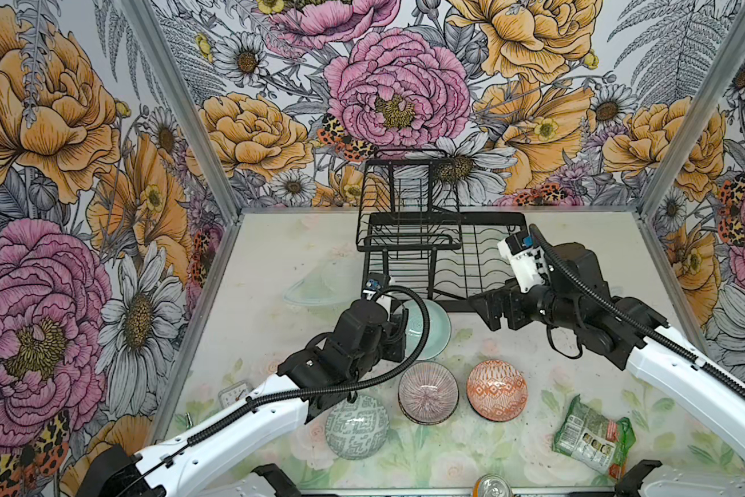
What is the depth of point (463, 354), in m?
0.956
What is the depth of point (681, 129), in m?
1.068
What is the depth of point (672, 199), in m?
1.171
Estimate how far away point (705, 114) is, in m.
1.011
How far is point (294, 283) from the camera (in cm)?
108.4
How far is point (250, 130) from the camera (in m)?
1.084
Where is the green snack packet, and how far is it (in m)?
(603, 444), 0.801 m
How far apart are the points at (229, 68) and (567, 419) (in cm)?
102.1
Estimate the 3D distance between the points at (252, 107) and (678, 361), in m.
0.993
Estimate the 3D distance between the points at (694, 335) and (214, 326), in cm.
113.7
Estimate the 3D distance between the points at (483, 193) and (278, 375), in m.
0.838
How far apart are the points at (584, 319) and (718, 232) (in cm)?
62.5
